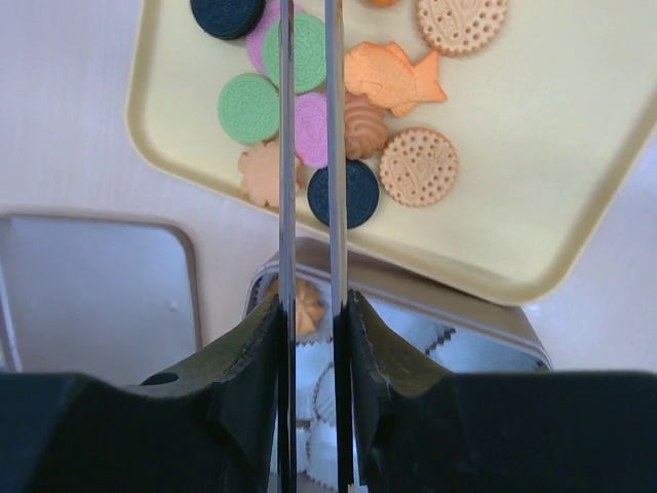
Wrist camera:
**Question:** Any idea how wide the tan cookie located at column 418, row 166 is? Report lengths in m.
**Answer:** 0.048 metres

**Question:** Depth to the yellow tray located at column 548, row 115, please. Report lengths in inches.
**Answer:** 9.4 inches

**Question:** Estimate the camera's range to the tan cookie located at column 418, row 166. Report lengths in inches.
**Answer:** 9.9 inches

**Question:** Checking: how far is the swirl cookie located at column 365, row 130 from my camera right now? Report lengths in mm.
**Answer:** 237 millimetres

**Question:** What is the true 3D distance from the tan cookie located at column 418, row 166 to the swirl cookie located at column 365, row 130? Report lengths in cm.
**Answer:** 4.1 centimetres

